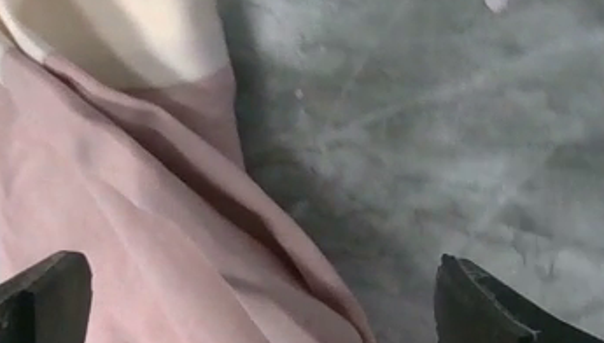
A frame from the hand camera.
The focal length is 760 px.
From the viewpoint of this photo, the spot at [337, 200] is eighteen centimetres away.
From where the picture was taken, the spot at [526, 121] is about fifteen centimetres away.
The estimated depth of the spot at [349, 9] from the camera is sixteen centimetres.
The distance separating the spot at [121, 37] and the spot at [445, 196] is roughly eight centimetres.
